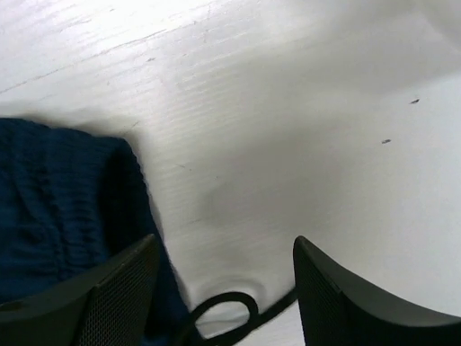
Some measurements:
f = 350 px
**Question:** Straight-line distance, gripper fingertips to the dark drawstring seen at [232, 338]?
(a) 104 mm
(b) 70 mm
**Answer:** a

